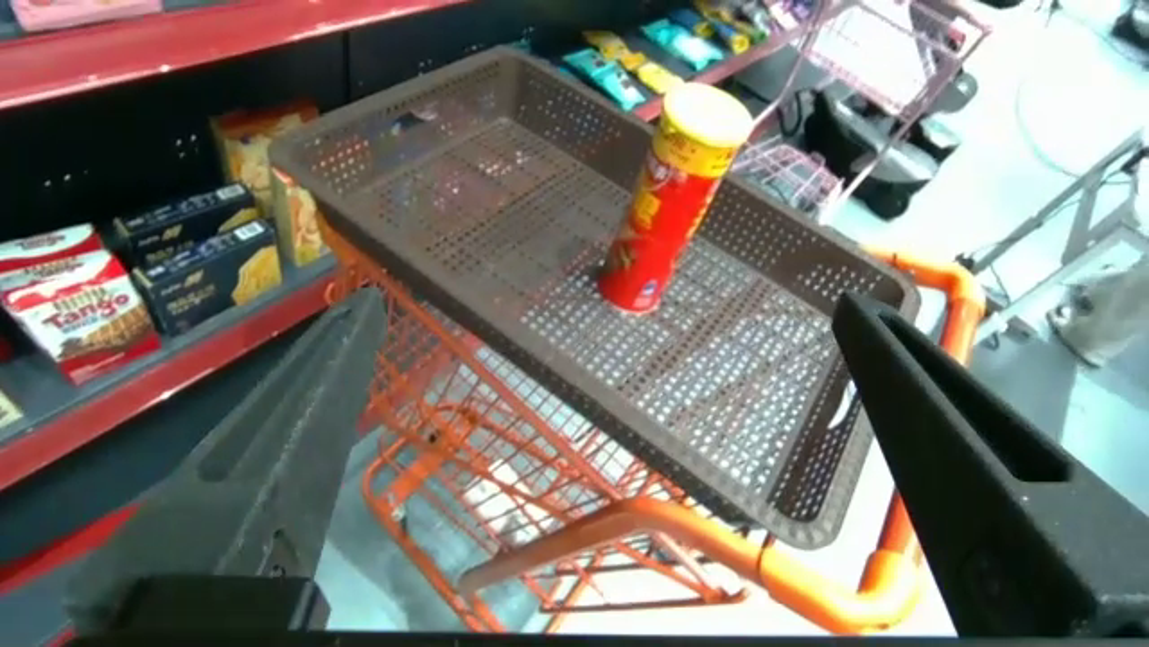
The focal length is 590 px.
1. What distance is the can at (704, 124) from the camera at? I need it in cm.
Looks like 42.4 cm.
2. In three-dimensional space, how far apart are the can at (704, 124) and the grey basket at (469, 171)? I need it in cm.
Approximately 30.0 cm.
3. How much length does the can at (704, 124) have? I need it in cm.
That's around 20.9 cm.
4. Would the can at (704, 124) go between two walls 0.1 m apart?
Yes
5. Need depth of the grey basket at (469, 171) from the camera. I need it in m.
About 0.640 m from the camera.
